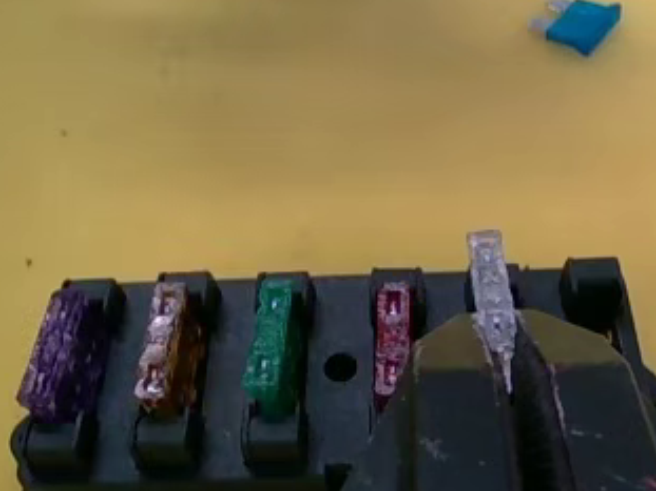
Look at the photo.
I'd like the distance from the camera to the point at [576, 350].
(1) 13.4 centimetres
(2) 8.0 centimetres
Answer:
2
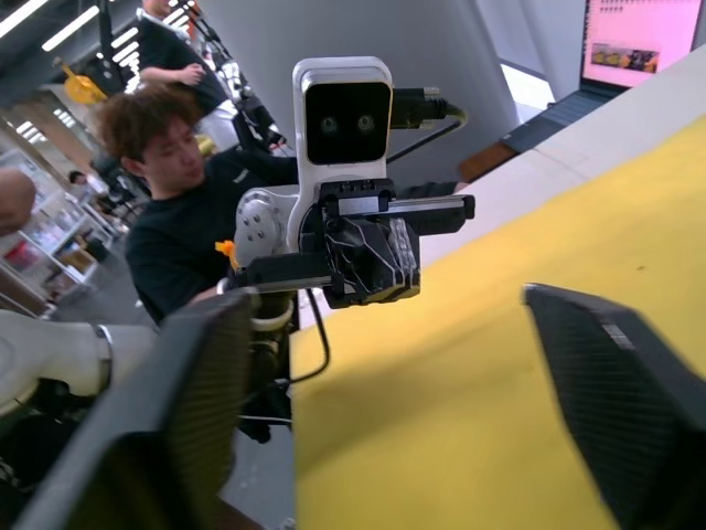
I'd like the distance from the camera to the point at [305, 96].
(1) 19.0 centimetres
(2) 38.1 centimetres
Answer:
1
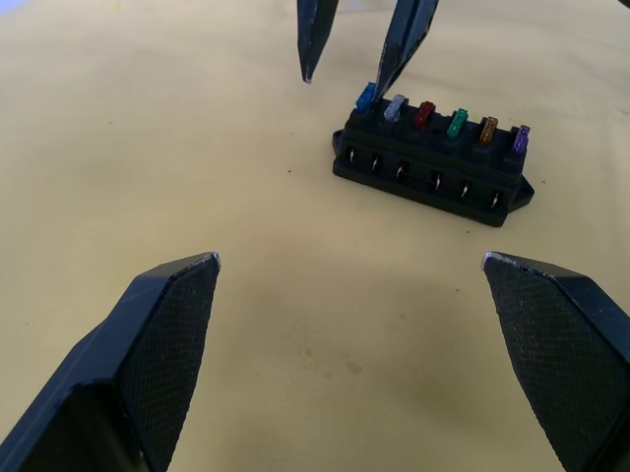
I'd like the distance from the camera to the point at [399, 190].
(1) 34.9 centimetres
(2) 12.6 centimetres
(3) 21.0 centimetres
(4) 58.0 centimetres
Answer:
3
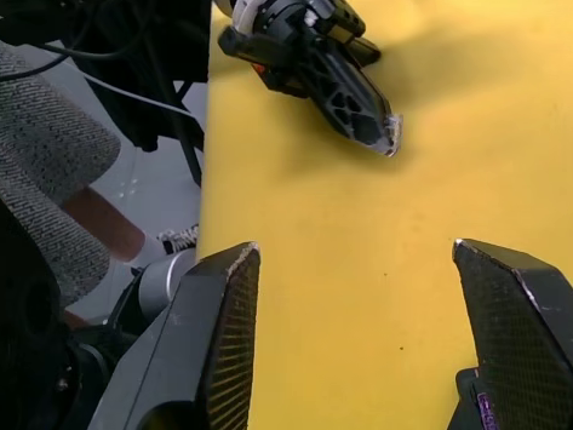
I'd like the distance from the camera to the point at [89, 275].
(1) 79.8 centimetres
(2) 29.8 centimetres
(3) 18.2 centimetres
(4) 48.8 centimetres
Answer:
1
